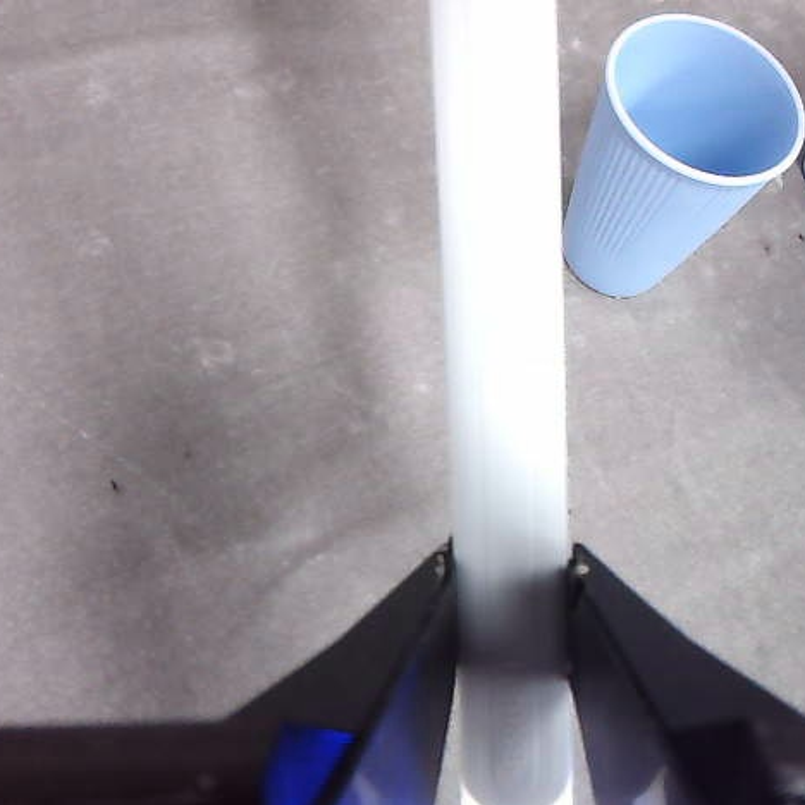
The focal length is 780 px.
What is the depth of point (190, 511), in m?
0.30
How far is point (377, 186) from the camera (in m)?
0.38
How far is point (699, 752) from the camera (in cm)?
6.9
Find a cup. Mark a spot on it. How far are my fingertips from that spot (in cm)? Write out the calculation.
Where the fingertips would meet: at (511, 572), depth ≈ 13.3 cm
Cup: at (699, 112), depth ≈ 34.6 cm
Ahead = object depth - fingertip depth = 34.6 - 13.3 = 21.3 cm
Right of the fingertips ≈ 8.3 cm
Down from the fingertips ≈ -16.0 cm
Straight-line distance = sqrt(ahead^2 + right^2 + down^2) = sqrt(21.3^2 + 8.3^2 + (-16.0)^2) = 27.9 cm
